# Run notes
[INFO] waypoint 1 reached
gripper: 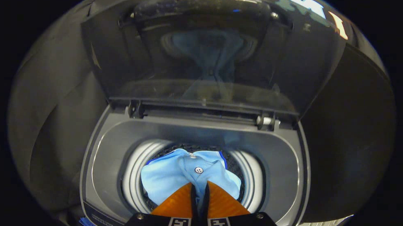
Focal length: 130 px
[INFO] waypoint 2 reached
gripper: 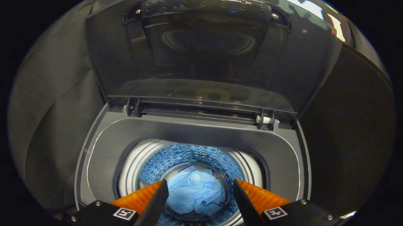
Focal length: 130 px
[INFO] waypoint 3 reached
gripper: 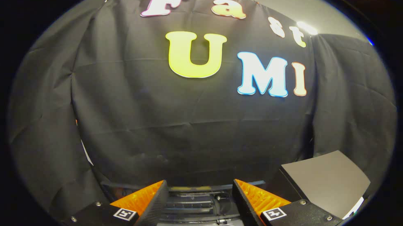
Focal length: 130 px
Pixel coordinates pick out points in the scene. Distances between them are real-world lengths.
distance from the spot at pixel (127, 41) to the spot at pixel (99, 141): 58.1 cm
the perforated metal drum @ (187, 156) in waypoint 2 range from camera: 23.9 cm
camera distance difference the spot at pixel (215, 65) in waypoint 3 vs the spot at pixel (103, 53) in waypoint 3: 26.6 cm
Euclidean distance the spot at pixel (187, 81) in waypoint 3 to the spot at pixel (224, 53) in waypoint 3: 28.6 cm
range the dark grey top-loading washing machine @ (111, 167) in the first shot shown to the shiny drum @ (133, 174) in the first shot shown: 4.8 cm
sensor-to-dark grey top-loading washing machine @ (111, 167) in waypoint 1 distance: 18.7 cm
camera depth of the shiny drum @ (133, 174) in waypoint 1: 20.8 cm
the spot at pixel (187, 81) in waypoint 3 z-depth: 68.3 cm
